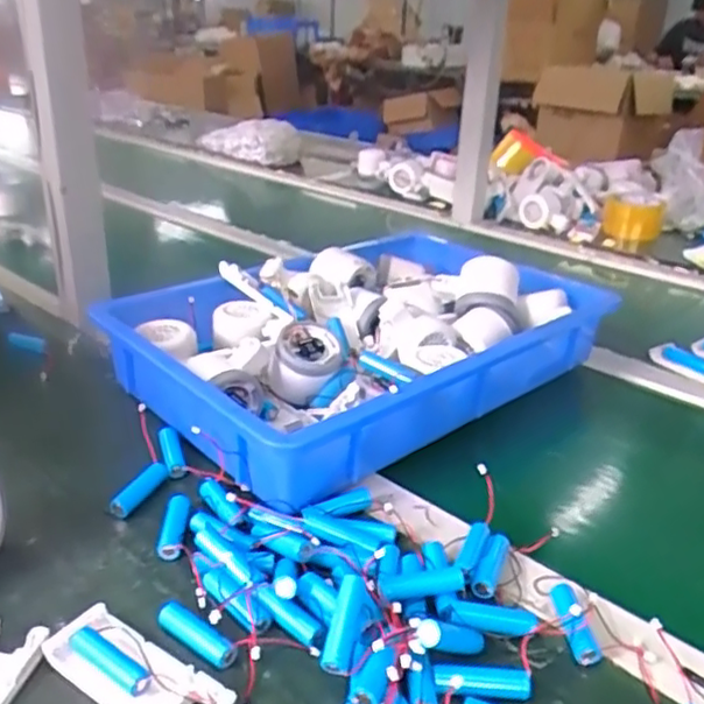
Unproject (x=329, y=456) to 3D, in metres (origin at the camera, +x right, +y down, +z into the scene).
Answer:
(-0.015, 0.070, 0.474)

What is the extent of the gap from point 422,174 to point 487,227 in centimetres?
19.9

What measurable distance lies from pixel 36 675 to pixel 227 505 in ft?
0.492

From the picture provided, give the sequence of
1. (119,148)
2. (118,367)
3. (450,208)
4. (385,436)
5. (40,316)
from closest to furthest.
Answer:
(385,436) < (118,367) < (40,316) < (450,208) < (119,148)

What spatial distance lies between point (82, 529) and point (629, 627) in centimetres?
35.6

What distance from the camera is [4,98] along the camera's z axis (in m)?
1.862

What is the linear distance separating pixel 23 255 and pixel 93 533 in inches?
26.24

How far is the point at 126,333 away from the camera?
22.69 inches

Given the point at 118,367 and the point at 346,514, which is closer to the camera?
the point at 346,514

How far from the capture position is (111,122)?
1834 millimetres

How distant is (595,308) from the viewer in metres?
0.666

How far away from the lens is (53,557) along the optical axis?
45.5cm

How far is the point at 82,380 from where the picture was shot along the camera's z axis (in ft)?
2.132

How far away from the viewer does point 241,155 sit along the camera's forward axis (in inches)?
59.75

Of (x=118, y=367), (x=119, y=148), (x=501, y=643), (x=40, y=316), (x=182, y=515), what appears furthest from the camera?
(x=119, y=148)

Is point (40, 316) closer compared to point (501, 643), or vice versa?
point (501, 643)

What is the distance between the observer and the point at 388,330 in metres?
0.628

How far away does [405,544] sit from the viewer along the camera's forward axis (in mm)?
458

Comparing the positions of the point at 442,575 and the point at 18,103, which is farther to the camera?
the point at 18,103

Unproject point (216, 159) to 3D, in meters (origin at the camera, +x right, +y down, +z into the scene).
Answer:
(-0.298, -0.423, 1.552)

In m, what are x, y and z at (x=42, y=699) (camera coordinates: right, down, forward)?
(-0.159, 0.178, 0.363)

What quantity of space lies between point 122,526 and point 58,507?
5.4 centimetres

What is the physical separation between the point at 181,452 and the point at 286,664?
23.3 cm
